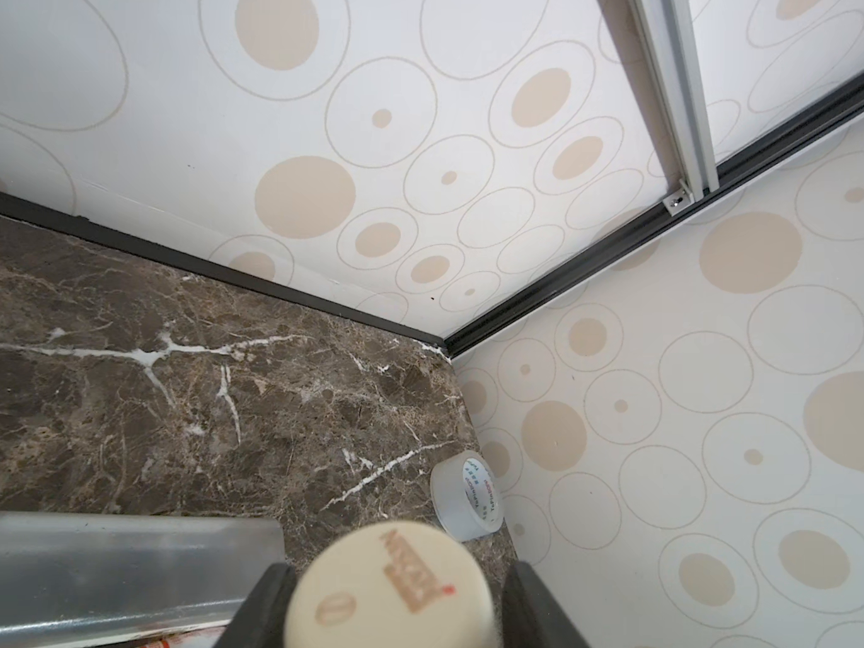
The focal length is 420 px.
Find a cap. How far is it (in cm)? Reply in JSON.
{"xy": [390, 635], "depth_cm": 6.6}
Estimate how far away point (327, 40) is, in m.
0.318
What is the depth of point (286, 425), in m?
0.414
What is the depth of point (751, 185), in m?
0.564
